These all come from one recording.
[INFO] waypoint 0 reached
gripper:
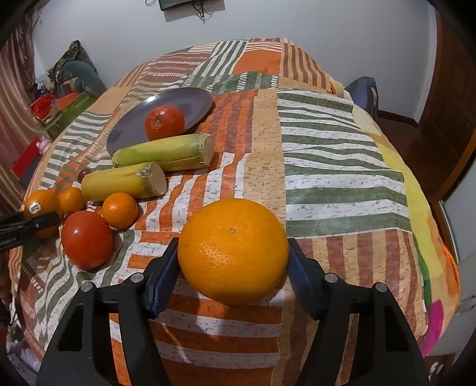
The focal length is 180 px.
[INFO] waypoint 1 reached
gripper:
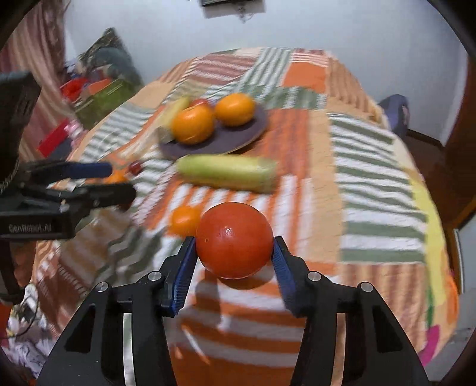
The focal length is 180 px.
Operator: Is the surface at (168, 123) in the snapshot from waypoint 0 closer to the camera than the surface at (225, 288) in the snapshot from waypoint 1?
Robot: no
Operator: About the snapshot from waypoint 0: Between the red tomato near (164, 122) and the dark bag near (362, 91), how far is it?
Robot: 1347 mm
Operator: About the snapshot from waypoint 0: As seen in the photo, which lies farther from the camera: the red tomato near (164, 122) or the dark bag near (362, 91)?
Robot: the dark bag
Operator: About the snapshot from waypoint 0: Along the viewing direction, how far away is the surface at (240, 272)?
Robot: 81 mm
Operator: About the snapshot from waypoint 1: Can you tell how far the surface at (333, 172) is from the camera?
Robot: 198 mm
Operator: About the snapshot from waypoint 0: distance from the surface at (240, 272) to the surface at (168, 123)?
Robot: 164 mm
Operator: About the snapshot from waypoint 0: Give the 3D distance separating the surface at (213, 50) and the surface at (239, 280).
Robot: 638 mm
